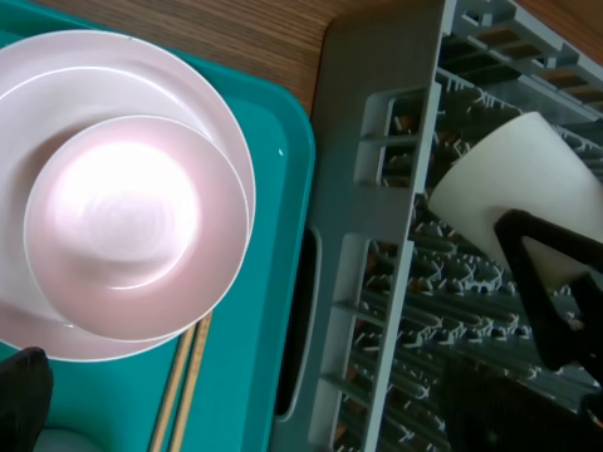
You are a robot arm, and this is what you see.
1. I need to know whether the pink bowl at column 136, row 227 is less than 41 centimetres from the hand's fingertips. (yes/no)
Yes.
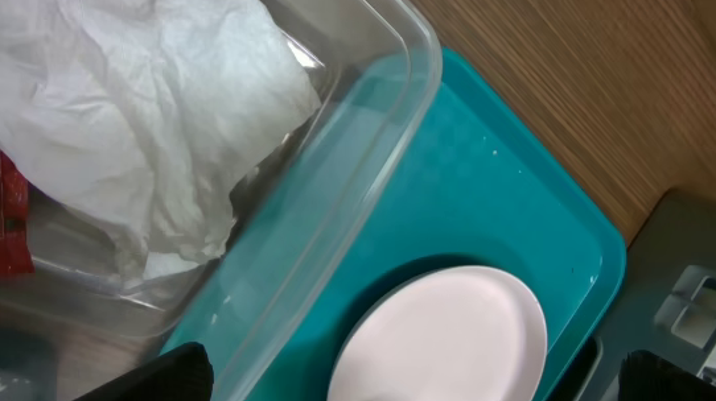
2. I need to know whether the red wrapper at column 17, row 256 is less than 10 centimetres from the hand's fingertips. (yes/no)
No.
